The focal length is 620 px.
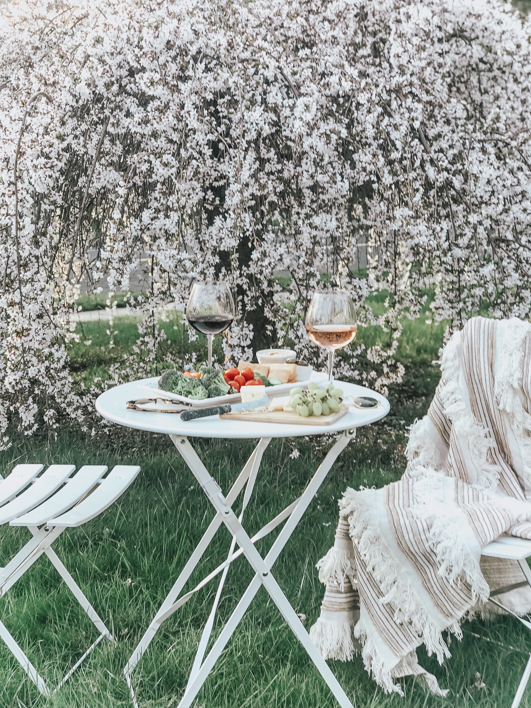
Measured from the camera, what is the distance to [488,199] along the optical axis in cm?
319

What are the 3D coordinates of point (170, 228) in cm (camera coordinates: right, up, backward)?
(-47, 62, -302)

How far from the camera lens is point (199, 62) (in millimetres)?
3098

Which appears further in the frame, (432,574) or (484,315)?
(484,315)

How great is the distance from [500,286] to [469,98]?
3.98 ft

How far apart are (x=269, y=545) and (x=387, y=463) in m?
1.54

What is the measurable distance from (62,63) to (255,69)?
42.3 inches

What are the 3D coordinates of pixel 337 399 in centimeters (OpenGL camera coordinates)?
(19, -12, -166)

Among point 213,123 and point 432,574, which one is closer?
point 432,574

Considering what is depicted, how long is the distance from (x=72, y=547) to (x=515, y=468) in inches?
78.0

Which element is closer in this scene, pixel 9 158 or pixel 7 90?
pixel 9 158

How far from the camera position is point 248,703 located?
184cm

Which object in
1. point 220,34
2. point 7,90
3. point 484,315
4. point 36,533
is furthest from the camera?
point 484,315

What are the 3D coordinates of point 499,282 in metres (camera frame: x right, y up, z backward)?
(1.36, 0.42, -3.58)

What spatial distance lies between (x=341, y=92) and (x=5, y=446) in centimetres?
296

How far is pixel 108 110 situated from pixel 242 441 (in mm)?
2150

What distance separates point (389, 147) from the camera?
3182 mm

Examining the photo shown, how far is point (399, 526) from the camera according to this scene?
71.9 inches

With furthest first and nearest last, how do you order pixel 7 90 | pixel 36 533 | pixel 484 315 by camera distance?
pixel 484 315 → pixel 7 90 → pixel 36 533

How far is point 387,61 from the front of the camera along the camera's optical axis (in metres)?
3.36

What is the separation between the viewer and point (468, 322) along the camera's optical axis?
2127 millimetres

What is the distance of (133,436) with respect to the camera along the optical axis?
445 centimetres

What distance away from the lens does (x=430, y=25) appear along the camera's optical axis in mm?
3330
